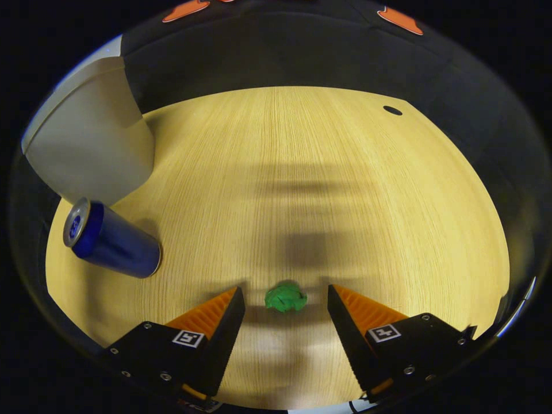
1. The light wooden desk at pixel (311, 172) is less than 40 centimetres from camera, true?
yes
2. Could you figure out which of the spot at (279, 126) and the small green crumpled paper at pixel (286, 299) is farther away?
the spot at (279, 126)
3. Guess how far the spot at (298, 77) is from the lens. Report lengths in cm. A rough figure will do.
approx. 30 centimetres
